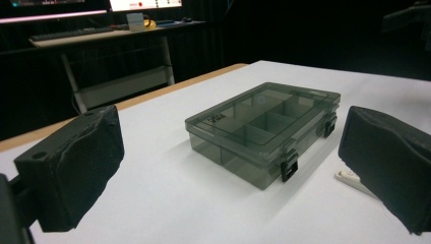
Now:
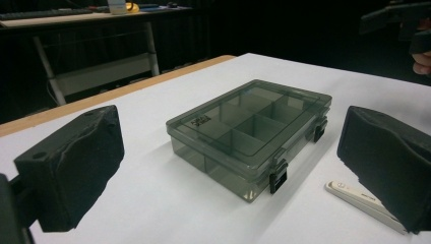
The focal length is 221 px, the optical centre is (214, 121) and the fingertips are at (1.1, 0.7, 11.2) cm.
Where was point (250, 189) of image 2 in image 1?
[263, 177]
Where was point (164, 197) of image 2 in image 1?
[183, 187]
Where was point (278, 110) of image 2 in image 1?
[288, 108]
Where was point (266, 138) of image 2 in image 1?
[277, 131]
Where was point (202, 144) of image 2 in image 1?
[219, 138]
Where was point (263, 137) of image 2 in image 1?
[274, 130]
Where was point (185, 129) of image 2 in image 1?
[203, 125]
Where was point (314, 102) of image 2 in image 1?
[323, 99]
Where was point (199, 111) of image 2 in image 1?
[215, 110]
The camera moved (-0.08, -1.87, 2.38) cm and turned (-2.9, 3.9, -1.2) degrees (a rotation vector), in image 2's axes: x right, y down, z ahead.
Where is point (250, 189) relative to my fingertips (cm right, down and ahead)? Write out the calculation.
Match in image 1: (263, 177)
Lens distortion: small
Without the rotation = (263, 177) rotated by (2.9, -3.9, 1.2) degrees = (246, 165)
Shift in y = 165 - 189 = -24 px
Pixels from centre = 165 - 121 = 44 px
Depth = (focal length * move down - pixels from centre * move ahead) / shift = (221 * (-1.87) - 44 * 2.38) / (-24) = (-413.27 - 104.72) / (-24) = -517.99 / (-24) = 21.6 cm
Right of the camera = (x - centre x) * depth / focal length = (250 - 214) * 21.6 / 221 = 3.5 cm
Down from the camera = (y - centre y) * depth / focal length = (189 - 121) * 21.6 / 221 = 6.6 cm
From the fingertips = (right, down, depth) - fingertips = (3.5, 6.6, 21.6) - (1.1, 0.7, 11.2) = (2.4, 5.9, 10.4) cm
Is that point where the fingertips would close? no
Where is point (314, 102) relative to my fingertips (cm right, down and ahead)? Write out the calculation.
Match in image 1: (323, 99)
Lens distortion: small
Without the rotation = (323, 99) rotated by (2.9, -3.9, 1.2) degrees = (306, 91)
Shift in y = 91 - 102 = -11 px
Pixels from centre = 91 - 121 = -30 px
Depth = (focal length * move down - pixels from centre * move ahead) / shift = (221 * (-1.87) - (-30) * 2.38) / (-11) = (-413.27 - (-71.4)) / (-11) = -341.87 / (-11) = 31.1 cm
Right of the camera: about 14.2 cm
Down from the camera: about -2.8 cm
From the fingertips = (right, down, depth) - fingertips = (14.2, -2.8, 31.1) - (1.1, 0.7, 11.2) = (13.1, -3.5, 19.9) cm
Is that point where the fingertips would close? no
